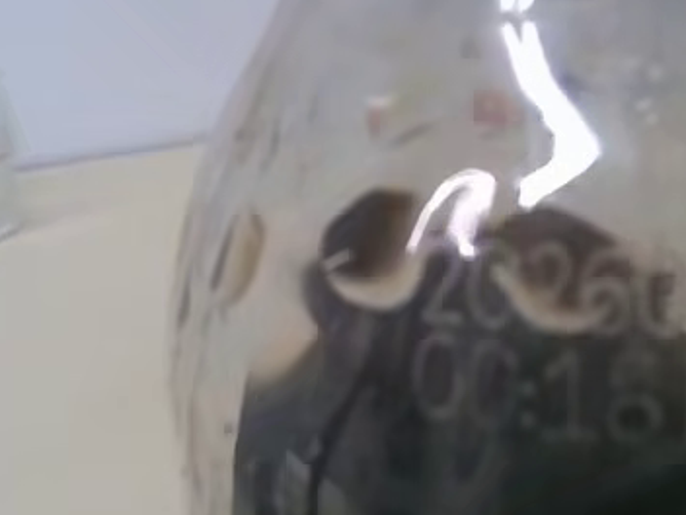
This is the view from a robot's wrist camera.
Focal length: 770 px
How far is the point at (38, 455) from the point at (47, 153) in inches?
~12 inches

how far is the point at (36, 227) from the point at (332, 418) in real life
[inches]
~14 inches

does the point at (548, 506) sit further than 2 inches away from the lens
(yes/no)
yes

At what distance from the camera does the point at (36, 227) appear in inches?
~17 inches

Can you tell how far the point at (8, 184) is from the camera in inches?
~16 inches

